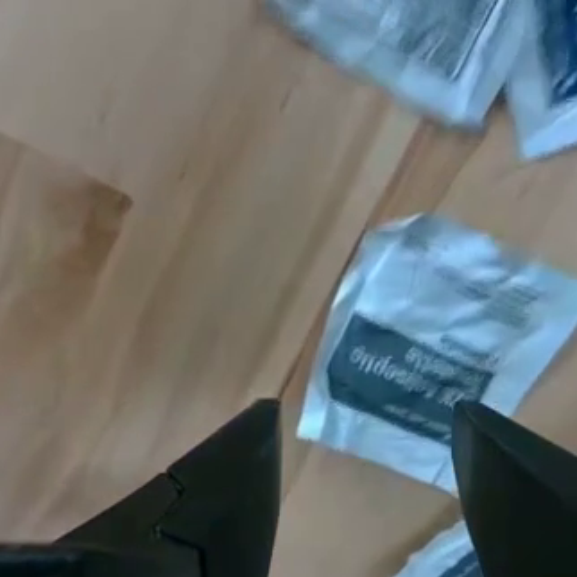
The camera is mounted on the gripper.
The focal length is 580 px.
Which border of the image, right or left, is nearer to the white packet at (457,314)?
[1] right
[2] left
Answer:
[1]
Laying a cloth over one half of the frame, left or right, which half leaves the white packet at (457,314) uncovered?
[1] left
[2] right
Answer:
[1]
